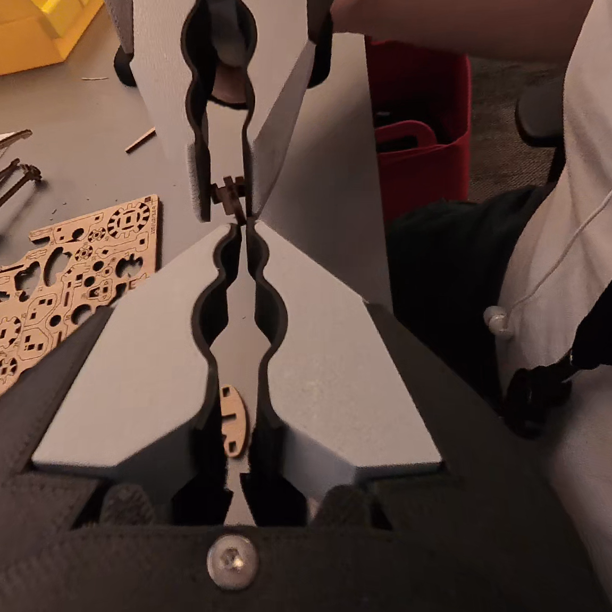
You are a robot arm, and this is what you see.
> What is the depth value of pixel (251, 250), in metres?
0.123 m.
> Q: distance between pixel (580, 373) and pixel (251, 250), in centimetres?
14.9 cm.
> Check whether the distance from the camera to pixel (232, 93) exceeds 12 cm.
Yes.
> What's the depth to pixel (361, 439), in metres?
0.072 m.
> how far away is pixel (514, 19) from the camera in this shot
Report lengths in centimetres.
26.4 cm.
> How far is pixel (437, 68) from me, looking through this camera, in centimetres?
99.9 cm.
